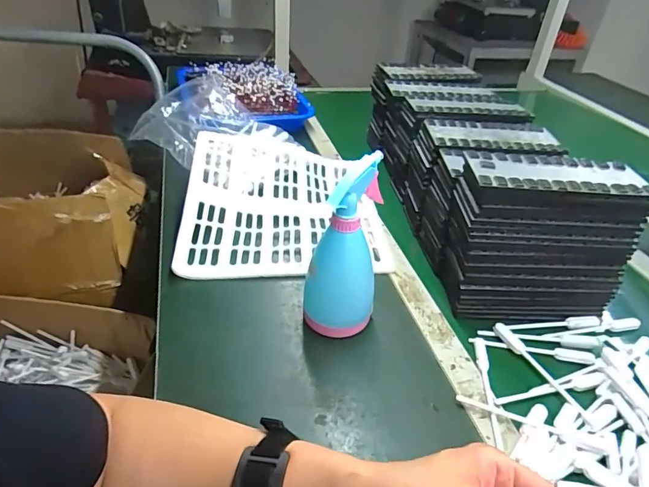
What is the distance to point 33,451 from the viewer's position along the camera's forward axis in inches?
10.67

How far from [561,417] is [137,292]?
773mm

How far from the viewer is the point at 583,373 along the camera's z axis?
47.5 cm

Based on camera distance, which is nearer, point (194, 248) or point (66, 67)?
point (194, 248)

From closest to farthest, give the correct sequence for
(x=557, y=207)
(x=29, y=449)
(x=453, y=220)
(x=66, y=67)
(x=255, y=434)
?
(x=29, y=449) < (x=255, y=434) < (x=557, y=207) < (x=453, y=220) < (x=66, y=67)

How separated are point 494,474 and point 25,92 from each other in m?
2.405

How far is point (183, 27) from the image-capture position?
1442mm

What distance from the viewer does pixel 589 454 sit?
394 mm

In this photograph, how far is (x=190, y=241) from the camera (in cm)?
60.9

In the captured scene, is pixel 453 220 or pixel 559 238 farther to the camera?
pixel 453 220

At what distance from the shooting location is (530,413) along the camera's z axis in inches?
16.89

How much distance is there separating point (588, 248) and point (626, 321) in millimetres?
138

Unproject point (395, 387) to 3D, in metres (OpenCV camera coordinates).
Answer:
(0.076, 0.154, 0.458)

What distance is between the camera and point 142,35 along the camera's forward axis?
4.378ft

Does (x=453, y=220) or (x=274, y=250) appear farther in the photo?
(x=274, y=250)

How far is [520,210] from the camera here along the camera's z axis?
18.19 inches

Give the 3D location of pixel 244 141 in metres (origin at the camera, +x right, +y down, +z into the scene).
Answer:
(-0.141, -0.180, 0.771)

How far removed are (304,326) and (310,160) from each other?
37.7 centimetres

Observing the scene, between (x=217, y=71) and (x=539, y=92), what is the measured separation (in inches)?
39.13

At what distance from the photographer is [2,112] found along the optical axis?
202.8 cm

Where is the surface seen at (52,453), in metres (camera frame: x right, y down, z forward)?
(-0.173, 0.134, 0.284)

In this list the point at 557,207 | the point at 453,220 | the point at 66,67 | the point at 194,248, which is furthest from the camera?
the point at 66,67

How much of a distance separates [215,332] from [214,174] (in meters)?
0.287
